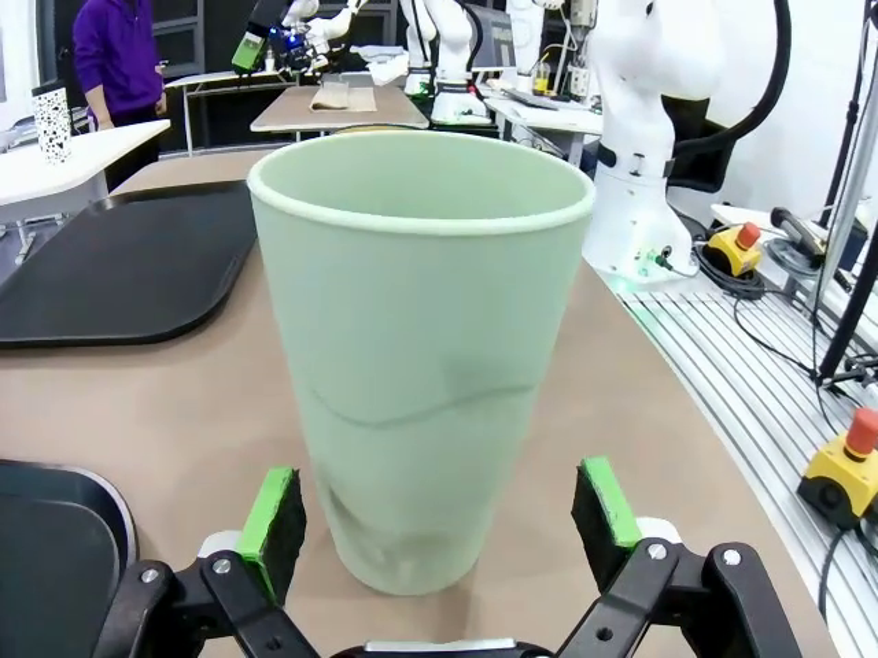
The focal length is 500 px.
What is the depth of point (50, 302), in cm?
34.2
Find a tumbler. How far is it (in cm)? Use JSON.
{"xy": [419, 357], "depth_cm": 10.3}
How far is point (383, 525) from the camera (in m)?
0.15
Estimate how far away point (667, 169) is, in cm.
65.3
